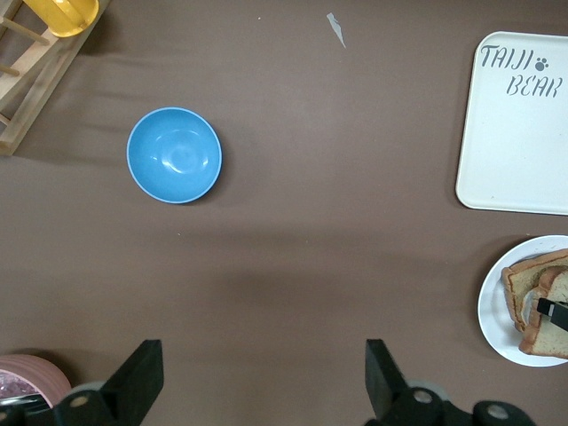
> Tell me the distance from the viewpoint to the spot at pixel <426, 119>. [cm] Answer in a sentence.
The camera sees the spot at pixel <426, 119> at a depth of 52.9 centimeters.
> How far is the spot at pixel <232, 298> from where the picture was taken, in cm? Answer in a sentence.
From where the picture was taken, the spot at pixel <232, 298> is about 57.0 centimeters away.
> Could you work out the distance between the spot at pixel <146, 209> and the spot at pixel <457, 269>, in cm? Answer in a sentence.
Taking depth into account, the spot at pixel <146, 209> and the spot at pixel <457, 269> are 51.6 centimeters apart.
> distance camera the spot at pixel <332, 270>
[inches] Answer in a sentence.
The distance between the lens and the spot at pixel <332, 270> is 22.2 inches.
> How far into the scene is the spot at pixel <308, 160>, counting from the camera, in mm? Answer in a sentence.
From the lens, the spot at pixel <308, 160> is about 537 millimeters away.
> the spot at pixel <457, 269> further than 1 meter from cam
No.
